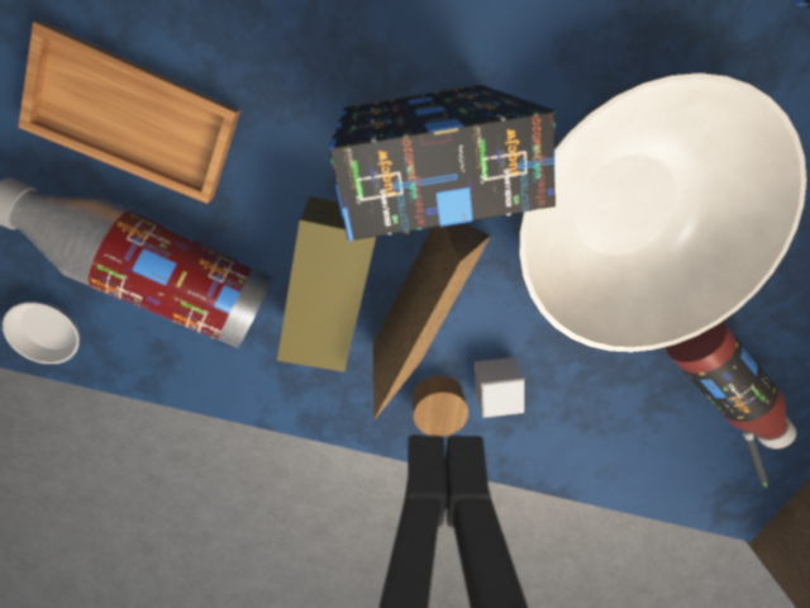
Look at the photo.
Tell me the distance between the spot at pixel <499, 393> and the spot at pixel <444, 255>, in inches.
5.7
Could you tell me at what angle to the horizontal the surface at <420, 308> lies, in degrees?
90
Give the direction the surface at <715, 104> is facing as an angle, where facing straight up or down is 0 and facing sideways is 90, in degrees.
57
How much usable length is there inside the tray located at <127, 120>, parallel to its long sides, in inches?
4.2
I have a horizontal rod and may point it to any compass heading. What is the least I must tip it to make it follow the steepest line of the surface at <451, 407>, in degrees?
0
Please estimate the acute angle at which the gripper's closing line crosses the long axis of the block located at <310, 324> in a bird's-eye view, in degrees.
77
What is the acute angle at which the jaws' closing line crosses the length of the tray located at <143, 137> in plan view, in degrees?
25
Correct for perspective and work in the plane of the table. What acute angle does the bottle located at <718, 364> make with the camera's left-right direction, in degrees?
45
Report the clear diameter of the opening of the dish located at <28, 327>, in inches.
2.0
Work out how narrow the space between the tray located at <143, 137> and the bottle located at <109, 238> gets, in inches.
0.9
